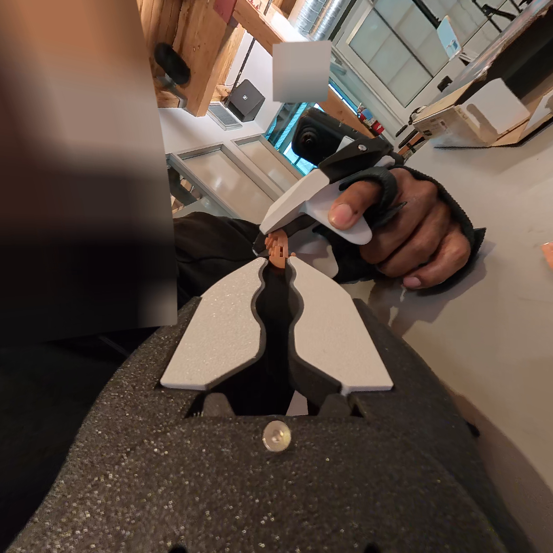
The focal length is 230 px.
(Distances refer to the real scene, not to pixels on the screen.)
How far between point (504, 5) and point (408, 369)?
638.1 cm

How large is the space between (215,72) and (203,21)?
1.439ft

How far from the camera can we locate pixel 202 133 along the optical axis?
317.7 centimetres

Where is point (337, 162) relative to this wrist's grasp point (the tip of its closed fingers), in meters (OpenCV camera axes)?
(0.041, -0.067, 0.012)

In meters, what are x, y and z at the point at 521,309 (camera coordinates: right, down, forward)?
(0.138, 0.019, 0.131)

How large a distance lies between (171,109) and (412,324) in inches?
155.29

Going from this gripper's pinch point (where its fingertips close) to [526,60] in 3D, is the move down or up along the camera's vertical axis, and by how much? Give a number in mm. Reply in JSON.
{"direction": "up", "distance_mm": 342}

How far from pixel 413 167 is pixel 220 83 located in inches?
181.16

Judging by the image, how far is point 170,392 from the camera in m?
0.062

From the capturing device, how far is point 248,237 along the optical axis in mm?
384

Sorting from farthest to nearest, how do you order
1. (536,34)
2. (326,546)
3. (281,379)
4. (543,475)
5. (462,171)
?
(536,34), (462,171), (281,379), (543,475), (326,546)

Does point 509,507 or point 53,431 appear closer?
point 509,507

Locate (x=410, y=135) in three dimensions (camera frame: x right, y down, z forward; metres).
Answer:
(0.898, -0.945, 1.551)

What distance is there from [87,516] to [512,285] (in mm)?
211

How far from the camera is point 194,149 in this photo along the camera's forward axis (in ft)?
9.262

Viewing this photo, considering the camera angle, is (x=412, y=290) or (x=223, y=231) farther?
(x=223, y=231)

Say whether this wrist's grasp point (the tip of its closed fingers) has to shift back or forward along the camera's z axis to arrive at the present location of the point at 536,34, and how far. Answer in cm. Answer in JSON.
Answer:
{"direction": "forward", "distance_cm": 21.4}

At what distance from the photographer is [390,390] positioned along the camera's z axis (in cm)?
6.3

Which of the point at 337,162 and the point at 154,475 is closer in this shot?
the point at 154,475

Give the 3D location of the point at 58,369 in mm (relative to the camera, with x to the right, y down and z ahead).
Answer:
(-171, 73, 182)

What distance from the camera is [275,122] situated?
4.535 meters

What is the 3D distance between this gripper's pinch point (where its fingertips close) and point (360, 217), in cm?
6.5

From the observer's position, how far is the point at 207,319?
0.276 feet

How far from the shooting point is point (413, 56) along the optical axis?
15.644 ft

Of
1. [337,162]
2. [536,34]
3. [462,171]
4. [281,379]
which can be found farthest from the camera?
[536,34]

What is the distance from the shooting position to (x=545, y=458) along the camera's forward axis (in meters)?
0.086
